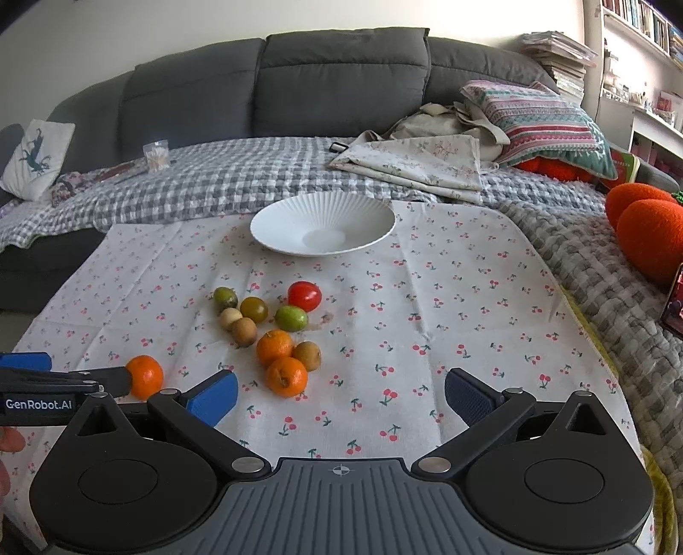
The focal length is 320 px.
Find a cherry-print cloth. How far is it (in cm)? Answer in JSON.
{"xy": [456, 290], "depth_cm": 37.7}
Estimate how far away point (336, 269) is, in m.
0.42
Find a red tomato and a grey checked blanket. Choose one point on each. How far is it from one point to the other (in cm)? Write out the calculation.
Red tomato: at (304, 295), depth: about 34.4 cm
Grey checked blanket: at (245, 174), depth: about 58.3 cm
Offset in the image plane: about 28.5 cm
Depth offset = 58.3 - 34.4 = 23.9 cm
Distance = sqrt(offset in the image plane^2 + depth offset^2) = sqrt(28.5^2 + 23.9^2) = 37.2 cm
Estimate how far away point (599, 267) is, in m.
0.32
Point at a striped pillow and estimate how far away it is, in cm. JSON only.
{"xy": [539, 122], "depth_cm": 57.1}
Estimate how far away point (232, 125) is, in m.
0.94
